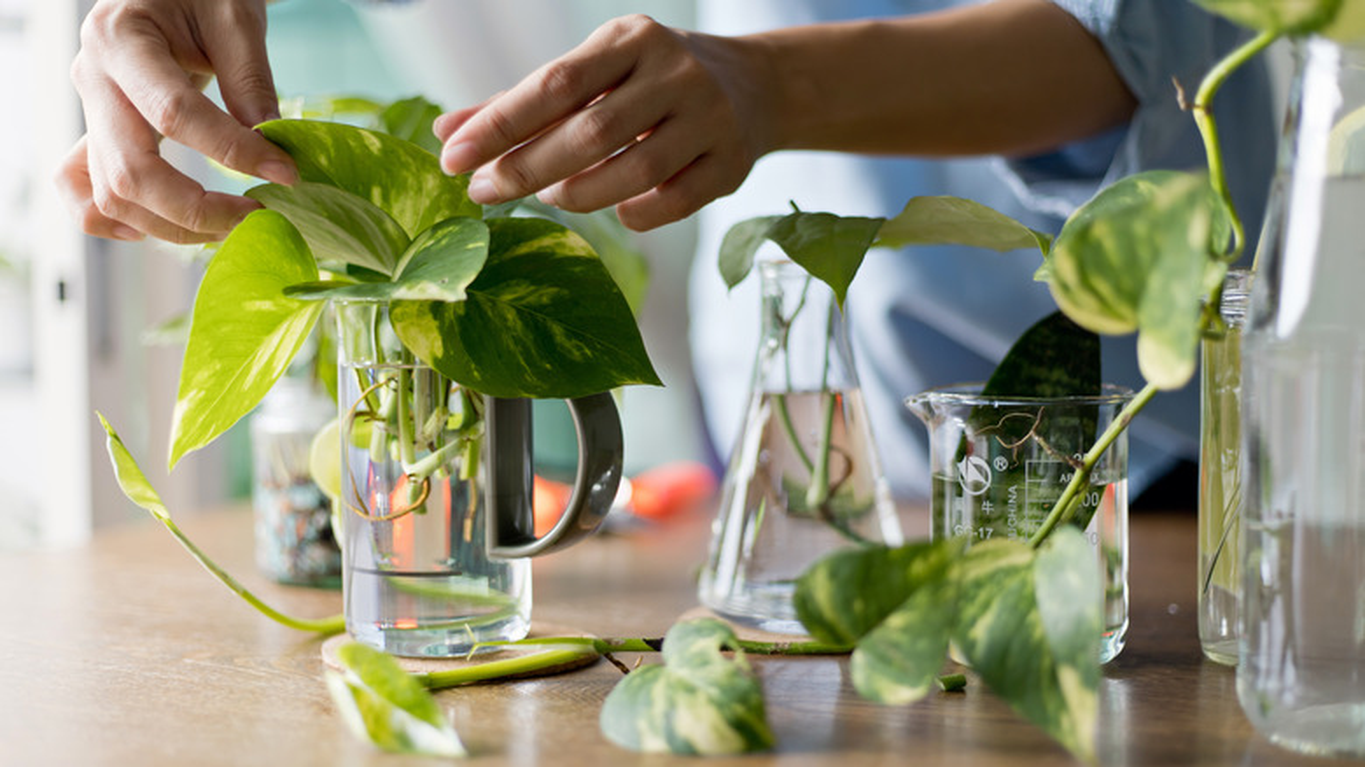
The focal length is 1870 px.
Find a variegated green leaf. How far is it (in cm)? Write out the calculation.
Pixel: (532, 321)
Endpoints: (392, 314), (634, 324)
Size in the image = sqrt((634 - 392)^2 + (324 - 314)^2) = 242 px
True size ≈ 8.2 cm
Depth = focal length * true size / size in the image = 1870 * 8.2 / 242 = 63.4 cm
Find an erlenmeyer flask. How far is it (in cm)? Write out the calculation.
Pixel: (797, 461)
Endpoints: (772, 629), (821, 282)
Size in the image = sqrt((821 - 772)^2 + (629 - 282)^2) = 350 px
True size ≈ 13.9 cm
Depth = focal length * true size / size in the image = 1870 * 13.9 / 350 = 74.3 cm
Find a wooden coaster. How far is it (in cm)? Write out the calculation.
Pixel: (480, 657)
Endpoints: (322, 661), (595, 657)
Size in the image = sqrt((595 - 322)^2 + (661 - 657)^2) = 273 px
True size ≈ 10.2 cm
Depth = focal length * true size / size in the image = 1870 * 10.2 / 273 = 69.9 cm
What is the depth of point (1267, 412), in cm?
54.9
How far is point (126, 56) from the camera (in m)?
0.688
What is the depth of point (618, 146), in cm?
70.0
